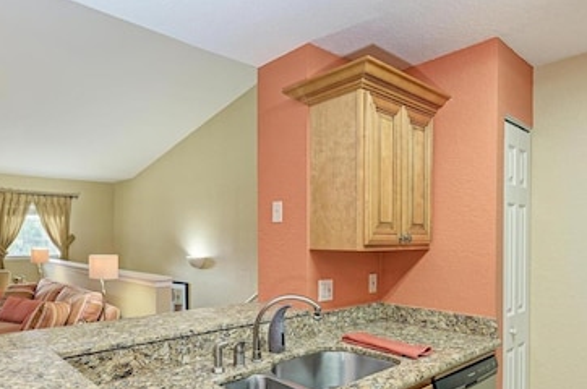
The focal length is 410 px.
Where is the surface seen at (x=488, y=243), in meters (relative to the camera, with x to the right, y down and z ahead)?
(0.97, 0.27, 2.27)

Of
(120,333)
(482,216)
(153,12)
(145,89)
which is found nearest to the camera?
(120,333)

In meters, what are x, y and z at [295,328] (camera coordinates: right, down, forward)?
(0.00, 0.69, 2.04)

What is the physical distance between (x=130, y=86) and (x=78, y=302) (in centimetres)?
234

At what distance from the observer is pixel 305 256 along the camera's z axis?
2.16 meters

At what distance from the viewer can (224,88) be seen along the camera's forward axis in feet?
16.4

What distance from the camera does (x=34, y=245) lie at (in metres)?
6.33

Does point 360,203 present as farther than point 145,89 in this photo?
No

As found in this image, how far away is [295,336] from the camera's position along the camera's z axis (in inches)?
80.0

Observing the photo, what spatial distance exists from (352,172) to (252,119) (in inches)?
132

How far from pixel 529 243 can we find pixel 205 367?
6.79 feet

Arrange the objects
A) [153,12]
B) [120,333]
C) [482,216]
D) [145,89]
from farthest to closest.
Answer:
[145,89] → [482,216] → [153,12] → [120,333]

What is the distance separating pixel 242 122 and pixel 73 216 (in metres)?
3.80

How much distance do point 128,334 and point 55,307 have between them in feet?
7.89

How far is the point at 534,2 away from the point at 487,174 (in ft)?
2.53

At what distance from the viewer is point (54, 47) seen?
3.36 meters

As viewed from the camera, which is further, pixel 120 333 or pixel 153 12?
pixel 153 12

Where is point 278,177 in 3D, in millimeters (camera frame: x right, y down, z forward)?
(-108, -85, 2345)

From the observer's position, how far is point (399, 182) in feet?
7.25

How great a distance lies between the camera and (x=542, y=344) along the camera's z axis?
2.58 meters

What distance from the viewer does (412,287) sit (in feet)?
8.32

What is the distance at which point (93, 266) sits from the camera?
4.40 m

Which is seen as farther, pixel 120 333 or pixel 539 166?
pixel 539 166
